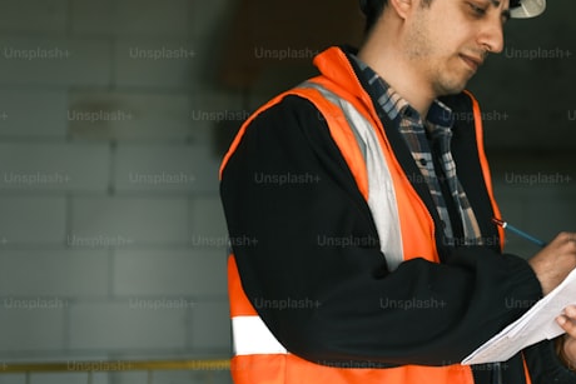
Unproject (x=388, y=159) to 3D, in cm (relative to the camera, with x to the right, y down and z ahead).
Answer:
(18, -6, 247)

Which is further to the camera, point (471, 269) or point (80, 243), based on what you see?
point (80, 243)

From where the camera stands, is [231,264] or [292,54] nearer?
[231,264]

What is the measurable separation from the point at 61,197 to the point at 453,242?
511cm

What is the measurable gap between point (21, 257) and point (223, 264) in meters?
1.07

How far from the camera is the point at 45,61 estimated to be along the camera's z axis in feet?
24.4

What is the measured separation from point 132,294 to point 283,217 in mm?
5325

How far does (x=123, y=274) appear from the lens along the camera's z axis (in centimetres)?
753

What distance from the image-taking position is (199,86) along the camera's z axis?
7.60m

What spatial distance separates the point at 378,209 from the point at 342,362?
11.4 inches

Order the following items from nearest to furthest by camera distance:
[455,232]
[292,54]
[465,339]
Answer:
[465,339], [455,232], [292,54]

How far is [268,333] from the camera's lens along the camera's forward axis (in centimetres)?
235

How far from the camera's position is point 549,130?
6990 mm

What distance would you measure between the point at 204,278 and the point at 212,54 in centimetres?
123

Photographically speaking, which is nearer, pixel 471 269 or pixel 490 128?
pixel 471 269

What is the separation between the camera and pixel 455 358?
224 centimetres

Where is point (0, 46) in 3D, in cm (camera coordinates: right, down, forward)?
(-150, -77, 737)

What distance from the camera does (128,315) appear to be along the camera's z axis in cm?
753

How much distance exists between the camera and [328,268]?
2213mm

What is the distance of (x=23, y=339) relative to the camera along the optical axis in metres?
7.40

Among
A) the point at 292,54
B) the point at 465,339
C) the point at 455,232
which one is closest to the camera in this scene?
the point at 465,339

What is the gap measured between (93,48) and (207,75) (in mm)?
625

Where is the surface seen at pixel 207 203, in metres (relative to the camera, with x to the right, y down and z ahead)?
(-0.44, 0.06, 7.65)
